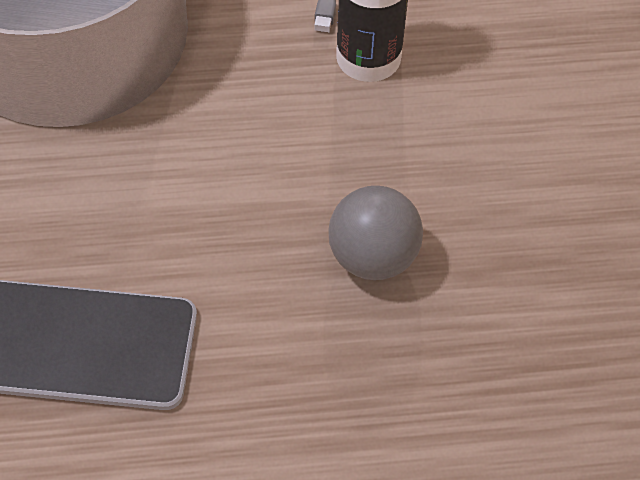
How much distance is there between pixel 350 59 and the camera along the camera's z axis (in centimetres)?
82.0

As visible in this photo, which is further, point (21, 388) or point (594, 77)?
point (594, 77)

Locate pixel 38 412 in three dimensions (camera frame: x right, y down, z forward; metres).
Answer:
(-0.161, 0.099, 0.707)

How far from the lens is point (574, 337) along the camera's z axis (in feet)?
2.419

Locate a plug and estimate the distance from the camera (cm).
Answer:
[324, 15], 85.0 cm

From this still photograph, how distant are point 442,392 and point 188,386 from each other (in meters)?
0.148

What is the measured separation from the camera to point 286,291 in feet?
2.461

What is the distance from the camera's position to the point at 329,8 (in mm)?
852

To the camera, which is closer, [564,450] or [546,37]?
[564,450]

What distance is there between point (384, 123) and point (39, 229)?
234mm

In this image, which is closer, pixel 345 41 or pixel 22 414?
pixel 22 414

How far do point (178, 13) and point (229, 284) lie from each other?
18.6cm

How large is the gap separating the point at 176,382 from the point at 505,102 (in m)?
0.295

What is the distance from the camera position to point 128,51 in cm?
76.9

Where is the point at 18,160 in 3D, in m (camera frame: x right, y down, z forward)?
(-0.195, -0.051, 0.796)

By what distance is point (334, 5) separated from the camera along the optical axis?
2.802ft

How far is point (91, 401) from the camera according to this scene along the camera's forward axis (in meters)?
0.707

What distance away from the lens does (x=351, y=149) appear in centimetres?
80.5
